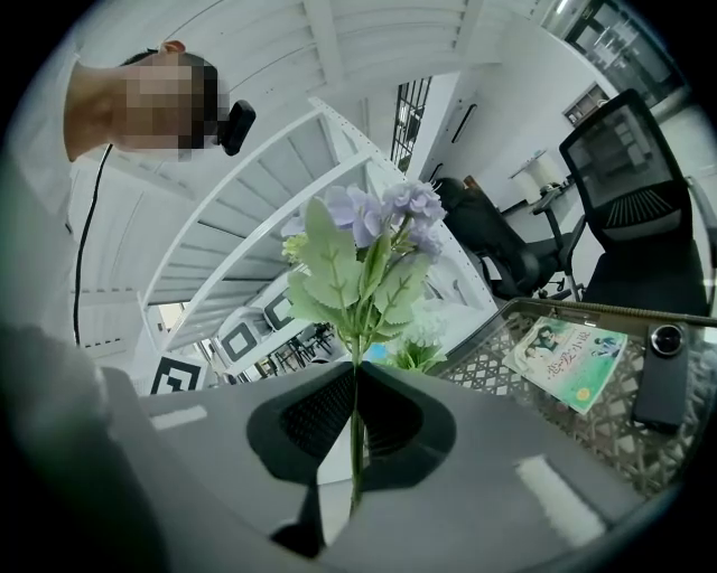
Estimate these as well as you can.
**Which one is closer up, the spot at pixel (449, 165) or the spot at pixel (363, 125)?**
The spot at pixel (363, 125).

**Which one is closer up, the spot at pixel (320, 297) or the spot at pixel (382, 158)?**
The spot at pixel (320, 297).

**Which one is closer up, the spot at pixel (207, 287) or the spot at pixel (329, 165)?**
The spot at pixel (207, 287).

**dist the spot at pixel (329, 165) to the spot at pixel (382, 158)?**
Approx. 70.6 centimeters.

